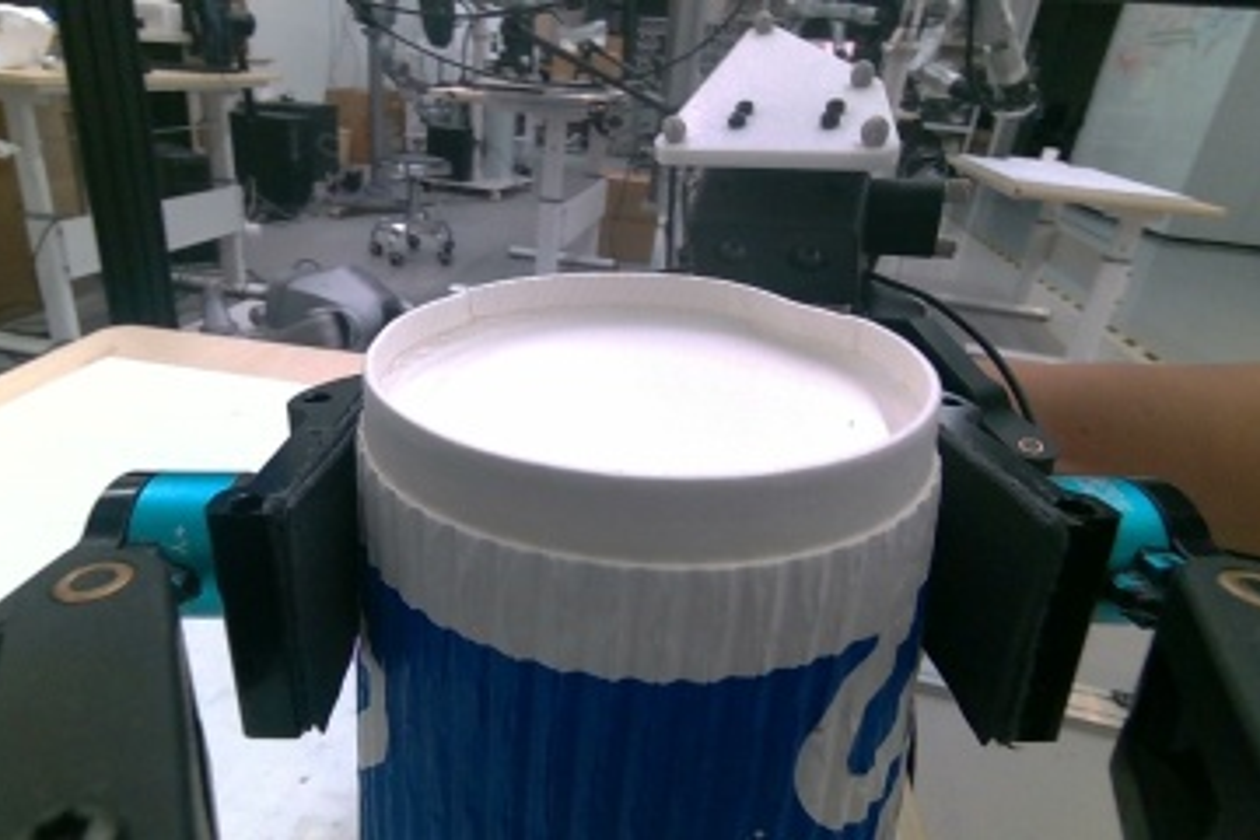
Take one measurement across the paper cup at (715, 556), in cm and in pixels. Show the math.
Physical size ≈ 5.6 cm
Endpoints: (372, 556), (929, 556)
Size in the image = 929 − 372 = 557 px
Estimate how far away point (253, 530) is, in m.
0.07
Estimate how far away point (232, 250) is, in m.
2.63
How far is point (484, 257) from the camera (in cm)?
335.8
